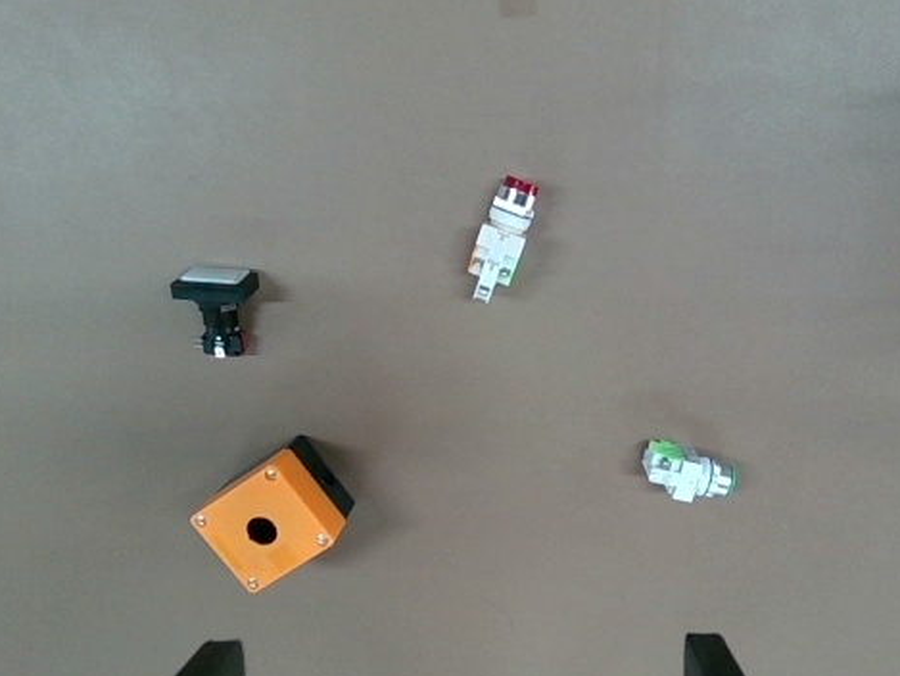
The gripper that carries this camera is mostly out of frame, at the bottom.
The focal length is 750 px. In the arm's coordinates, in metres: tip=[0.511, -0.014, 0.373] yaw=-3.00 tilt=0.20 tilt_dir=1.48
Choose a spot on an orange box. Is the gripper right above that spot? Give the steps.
Orange box: at (283, 513)
Going straight down, the gripper lands at: (526, 310)
Error right in the image ≈ -0.167 m
Error up in the image ≈ -0.128 m
Image right, in the arm's axes = (cos(yaw), sin(yaw)) = (cos(-3.00), sin(-3.00)) = (-0.990, -0.141)
Image up, in the arm's axes = (-sin(yaw), cos(yaw)) = (0.141, -0.990)
Move = error right × image right + error up × image up = -0.167 × (-0.990, -0.141) + (-0.128) × (0.141, -0.990) = (0.147, 0.150) m
New position = tip + move = (0.511, -0.014) + (0.147, 0.150) = (0.658, 0.136) m
Length of the move = √(0.147² + 0.150²) = 0.210 m
Lined up (within 0.02 m)? 0.210 ≥ 0.02, so no
